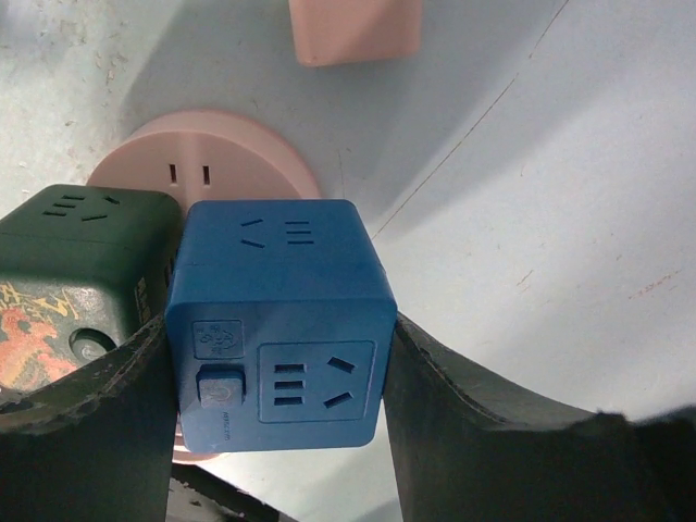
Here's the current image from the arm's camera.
Assuming grippers parked at each side edge of the image and the closer one picks things up, will the left gripper pick up the green cube @ (x=64, y=283)?
a) yes b) no
Answer:
a
Would a left-to-right scan of this photo reach the green cube @ (x=64, y=283) before the blue cube socket?
a) no b) yes
Answer:
b
